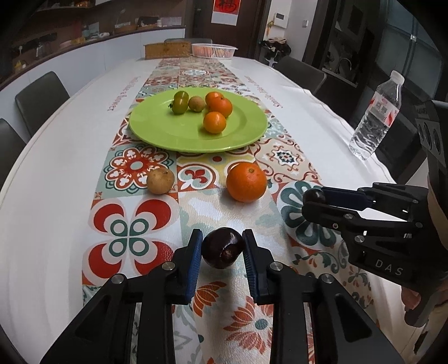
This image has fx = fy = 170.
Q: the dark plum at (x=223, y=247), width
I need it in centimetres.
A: approx. 2.4 cm
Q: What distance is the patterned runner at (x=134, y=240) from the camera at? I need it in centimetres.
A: approx. 13.4 cm
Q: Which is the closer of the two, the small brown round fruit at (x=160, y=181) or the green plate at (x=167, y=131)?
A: the small brown round fruit
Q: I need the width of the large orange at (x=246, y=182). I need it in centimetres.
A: approx. 4.0 cm
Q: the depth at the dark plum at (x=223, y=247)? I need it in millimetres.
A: approx. 102 mm
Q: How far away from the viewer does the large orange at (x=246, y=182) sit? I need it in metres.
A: approx. 0.153 m
